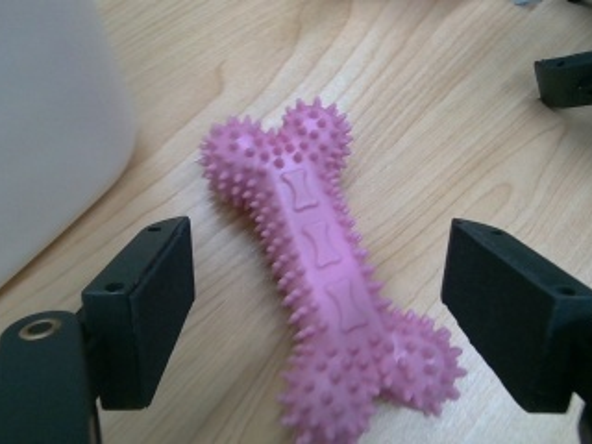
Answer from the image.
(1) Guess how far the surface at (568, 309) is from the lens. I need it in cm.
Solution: approximately 6.5 centimeters
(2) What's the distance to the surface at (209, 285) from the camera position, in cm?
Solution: approximately 14.9 centimeters
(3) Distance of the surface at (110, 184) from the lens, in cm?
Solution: approximately 14.6 centimeters
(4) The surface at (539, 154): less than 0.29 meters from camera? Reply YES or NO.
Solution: YES
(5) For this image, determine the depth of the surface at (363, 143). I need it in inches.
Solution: approximately 7.0 inches
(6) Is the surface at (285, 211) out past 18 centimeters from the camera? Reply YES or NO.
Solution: NO
